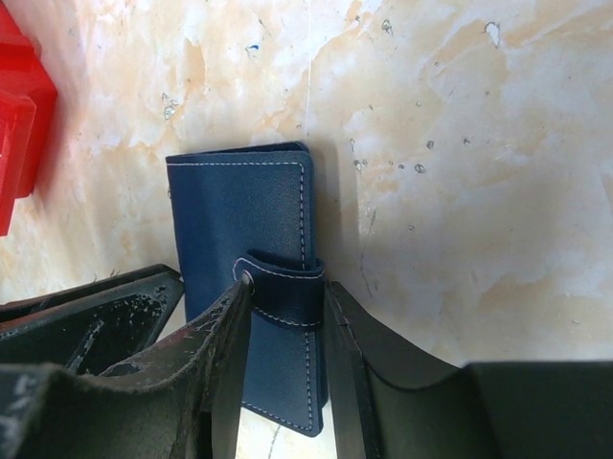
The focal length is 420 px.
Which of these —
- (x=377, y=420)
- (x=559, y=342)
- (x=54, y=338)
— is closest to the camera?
(x=377, y=420)

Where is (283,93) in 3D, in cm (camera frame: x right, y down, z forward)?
(-0.8, -4.9, 14.9)

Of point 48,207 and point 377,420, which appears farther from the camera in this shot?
point 48,207

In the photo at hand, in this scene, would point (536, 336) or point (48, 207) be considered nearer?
point (536, 336)

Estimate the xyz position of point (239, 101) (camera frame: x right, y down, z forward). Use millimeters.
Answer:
(-26, -50, 162)

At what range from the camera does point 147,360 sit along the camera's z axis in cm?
8.0

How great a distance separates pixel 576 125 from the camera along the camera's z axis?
9.9cm

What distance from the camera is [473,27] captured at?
108 mm

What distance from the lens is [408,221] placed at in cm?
13.0

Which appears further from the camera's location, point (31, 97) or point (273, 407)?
point (31, 97)

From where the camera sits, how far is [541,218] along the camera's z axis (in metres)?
0.108

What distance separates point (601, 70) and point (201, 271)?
149 millimetres

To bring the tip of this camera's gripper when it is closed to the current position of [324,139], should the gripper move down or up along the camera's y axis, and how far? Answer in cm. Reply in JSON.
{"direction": "up", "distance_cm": 5.2}

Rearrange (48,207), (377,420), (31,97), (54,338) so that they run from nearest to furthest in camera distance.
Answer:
1. (377,420)
2. (54,338)
3. (31,97)
4. (48,207)

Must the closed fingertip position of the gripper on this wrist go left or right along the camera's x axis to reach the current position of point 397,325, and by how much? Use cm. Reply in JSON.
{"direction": "right", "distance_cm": 3.7}

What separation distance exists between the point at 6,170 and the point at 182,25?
0.153m

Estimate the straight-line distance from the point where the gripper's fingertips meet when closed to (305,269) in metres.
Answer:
0.012

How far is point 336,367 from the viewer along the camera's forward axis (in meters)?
0.114

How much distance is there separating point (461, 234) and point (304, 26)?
0.085 m

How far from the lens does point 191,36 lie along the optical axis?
0.562 ft

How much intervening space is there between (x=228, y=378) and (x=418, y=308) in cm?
6.6

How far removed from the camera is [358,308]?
11.5 centimetres

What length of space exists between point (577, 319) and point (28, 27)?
12.80 inches

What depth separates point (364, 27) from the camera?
0.413 ft

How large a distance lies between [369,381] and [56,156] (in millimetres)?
275

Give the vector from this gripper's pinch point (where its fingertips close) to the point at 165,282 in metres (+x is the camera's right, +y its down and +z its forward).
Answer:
(-0.056, 0.002, 0.033)

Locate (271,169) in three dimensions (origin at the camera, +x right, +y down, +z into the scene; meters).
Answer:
(-0.012, -0.020, 0.142)
